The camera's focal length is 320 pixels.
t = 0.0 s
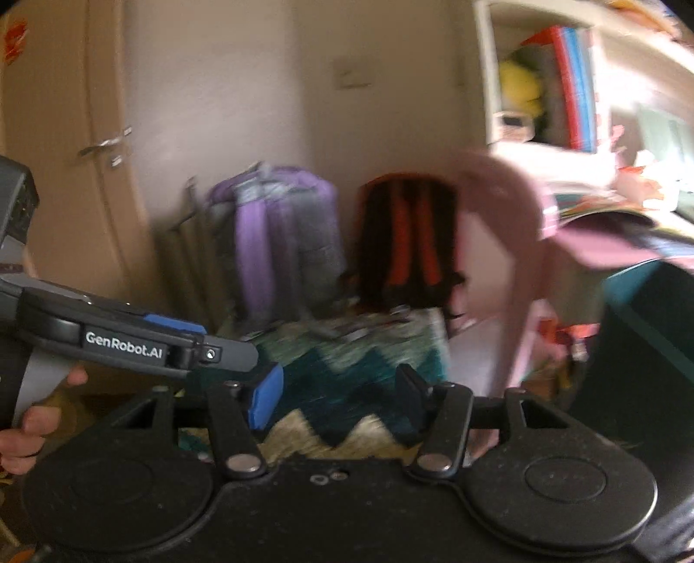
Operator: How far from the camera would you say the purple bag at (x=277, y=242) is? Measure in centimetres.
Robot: 70.1 centimeters.
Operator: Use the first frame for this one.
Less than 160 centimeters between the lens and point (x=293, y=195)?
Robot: Yes.
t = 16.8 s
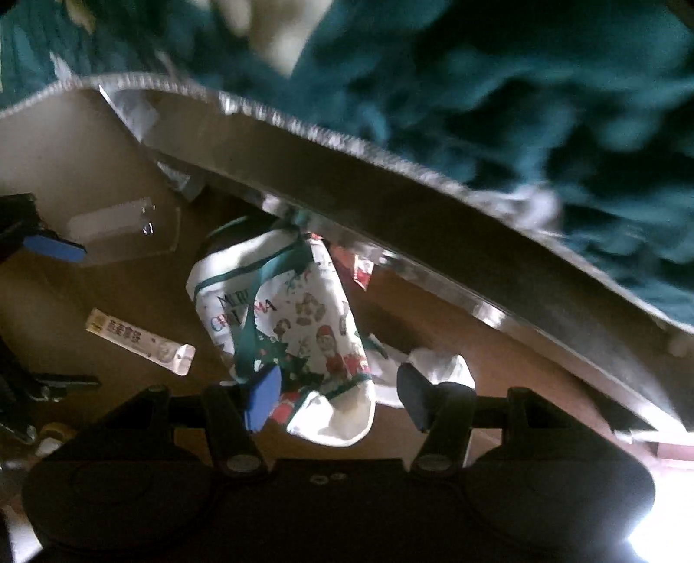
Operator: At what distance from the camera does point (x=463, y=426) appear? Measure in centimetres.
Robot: 7.1 centimeters.
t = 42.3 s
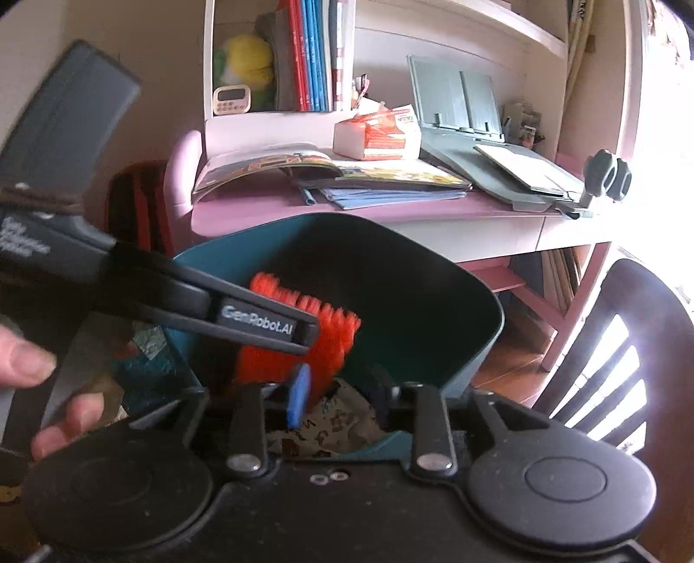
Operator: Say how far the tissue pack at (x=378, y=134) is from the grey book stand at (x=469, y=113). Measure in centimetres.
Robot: 48.8 centimeters.
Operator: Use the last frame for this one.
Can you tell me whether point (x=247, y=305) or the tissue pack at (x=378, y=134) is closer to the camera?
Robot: Point (x=247, y=305).
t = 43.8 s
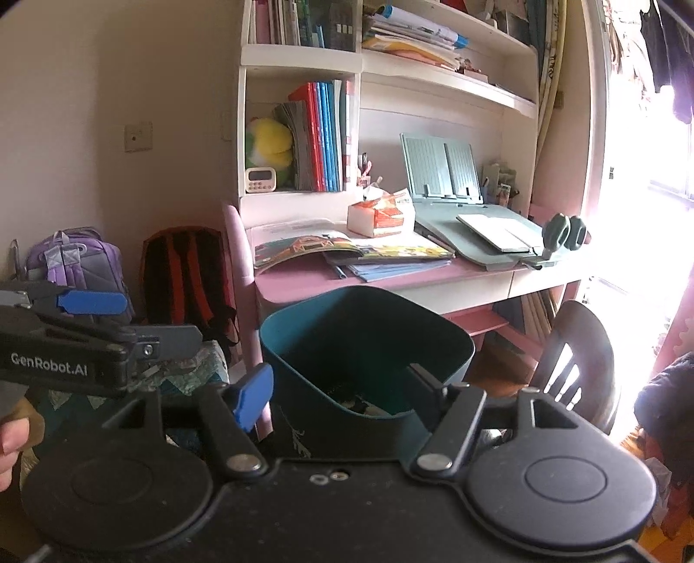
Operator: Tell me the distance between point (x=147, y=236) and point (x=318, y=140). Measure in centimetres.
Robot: 58.1 centimeters.
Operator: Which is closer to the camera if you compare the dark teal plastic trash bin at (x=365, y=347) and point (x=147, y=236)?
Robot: The dark teal plastic trash bin at (x=365, y=347).
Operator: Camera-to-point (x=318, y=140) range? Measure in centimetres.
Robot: 73.2 centimeters.
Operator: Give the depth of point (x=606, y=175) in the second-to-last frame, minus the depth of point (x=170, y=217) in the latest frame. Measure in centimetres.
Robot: -49.9 centimeters.
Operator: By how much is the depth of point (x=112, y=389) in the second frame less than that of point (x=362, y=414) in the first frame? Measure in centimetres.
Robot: 31.3 centimeters.
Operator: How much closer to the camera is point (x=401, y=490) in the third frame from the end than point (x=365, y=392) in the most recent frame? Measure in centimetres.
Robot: 48.9 centimeters.
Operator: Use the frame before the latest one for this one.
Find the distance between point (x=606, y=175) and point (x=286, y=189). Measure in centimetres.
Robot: 50.2 centimeters.
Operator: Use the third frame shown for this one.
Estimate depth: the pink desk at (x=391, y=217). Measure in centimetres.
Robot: 37.4 centimeters.
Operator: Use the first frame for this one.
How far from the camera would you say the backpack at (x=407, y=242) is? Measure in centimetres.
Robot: 79.3 centimeters.
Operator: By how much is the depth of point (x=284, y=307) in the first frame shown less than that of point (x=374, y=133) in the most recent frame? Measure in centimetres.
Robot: 20.6 centimeters.
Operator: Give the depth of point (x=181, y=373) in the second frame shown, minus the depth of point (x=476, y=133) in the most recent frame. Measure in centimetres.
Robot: -84.4 centimeters.
